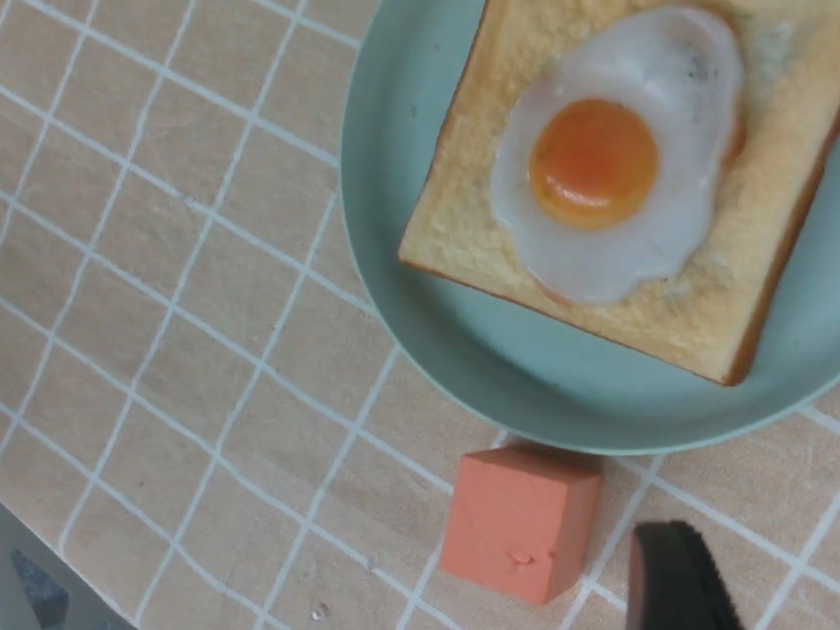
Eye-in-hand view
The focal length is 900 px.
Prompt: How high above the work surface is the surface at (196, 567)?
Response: around 0.0 cm

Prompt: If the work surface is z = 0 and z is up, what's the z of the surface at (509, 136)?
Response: around 1.9 cm

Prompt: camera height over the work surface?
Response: around 27.7 cm

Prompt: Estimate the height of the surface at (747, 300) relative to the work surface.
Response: around 1.9 cm

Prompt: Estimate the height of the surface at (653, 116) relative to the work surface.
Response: around 2.5 cm

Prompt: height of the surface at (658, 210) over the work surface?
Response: around 2.3 cm

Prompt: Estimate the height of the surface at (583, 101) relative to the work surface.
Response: around 2.3 cm

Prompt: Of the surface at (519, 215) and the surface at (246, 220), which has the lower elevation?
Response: the surface at (246, 220)

